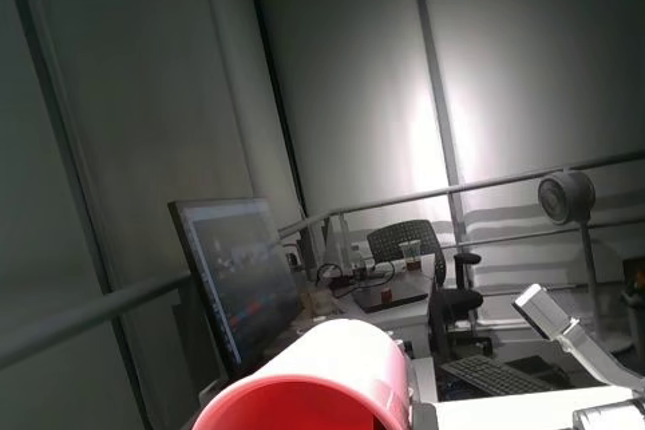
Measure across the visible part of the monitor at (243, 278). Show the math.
True size ≈ 36.1 cm
Opposite edges: (215, 200), (267, 346)
Apparent size = √((267 − 215)² + (346 − 200)²) = 155 px
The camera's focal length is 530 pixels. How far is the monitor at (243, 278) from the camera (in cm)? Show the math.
Distance = focal length × true size / apparent size = 530 × 36.1 / 155 = 123.4 cm
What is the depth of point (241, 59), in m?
2.704
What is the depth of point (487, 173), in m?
3.118
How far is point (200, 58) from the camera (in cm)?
216.3
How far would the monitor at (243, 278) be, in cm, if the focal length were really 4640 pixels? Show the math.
Distance = focal length × true size / apparent size = 4640 × 36.1 / 155 = 1080.7 cm
